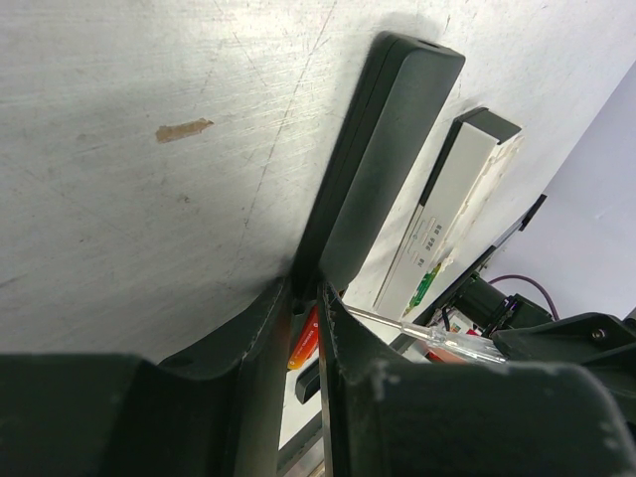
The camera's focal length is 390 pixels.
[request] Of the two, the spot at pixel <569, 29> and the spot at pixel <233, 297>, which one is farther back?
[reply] The spot at pixel <569, 29>
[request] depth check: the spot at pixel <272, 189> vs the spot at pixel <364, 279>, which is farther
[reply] The spot at pixel <364, 279>
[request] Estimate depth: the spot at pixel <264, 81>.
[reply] 85 millimetres
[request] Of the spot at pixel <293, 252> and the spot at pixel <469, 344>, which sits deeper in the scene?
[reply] The spot at pixel <469, 344>
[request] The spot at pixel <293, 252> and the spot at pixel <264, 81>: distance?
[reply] 69 millimetres
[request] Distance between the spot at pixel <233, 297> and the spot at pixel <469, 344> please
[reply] 122 millimetres
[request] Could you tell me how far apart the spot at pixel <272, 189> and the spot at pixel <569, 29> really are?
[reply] 228 millimetres
